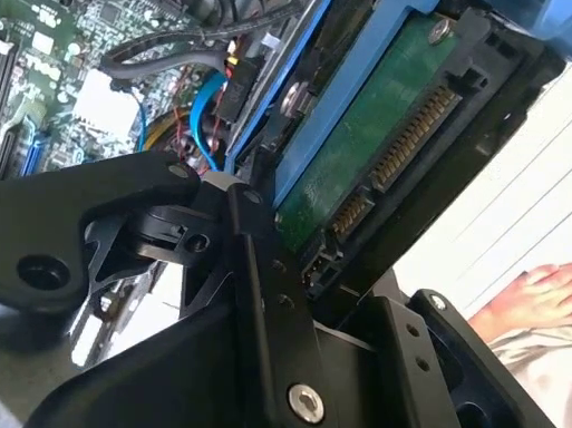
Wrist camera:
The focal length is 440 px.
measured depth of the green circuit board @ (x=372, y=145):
102 millimetres
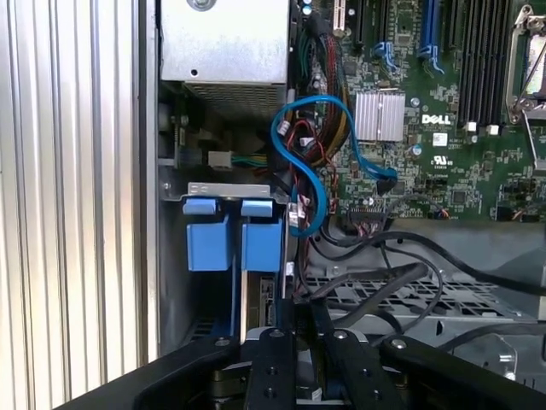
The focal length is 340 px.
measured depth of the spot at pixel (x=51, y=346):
345 millimetres
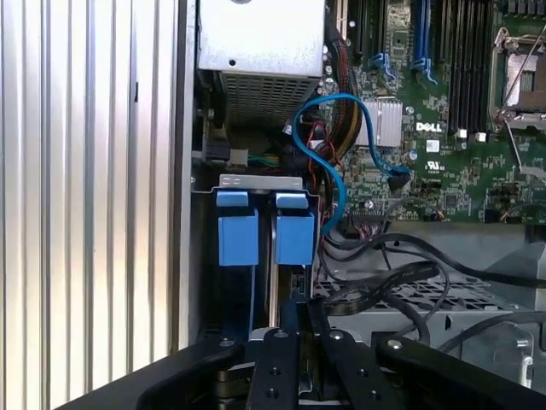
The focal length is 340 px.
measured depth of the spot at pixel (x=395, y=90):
320 millimetres
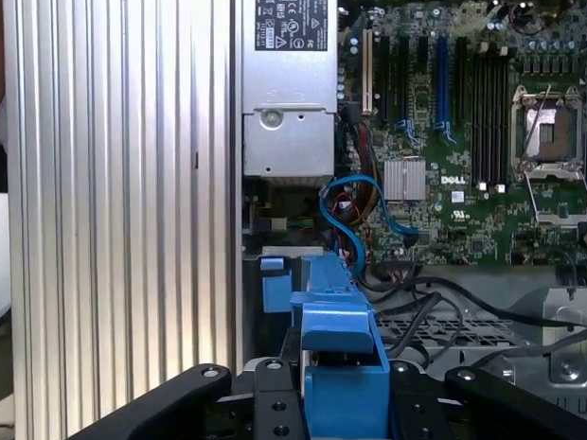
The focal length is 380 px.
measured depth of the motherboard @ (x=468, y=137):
401 millimetres
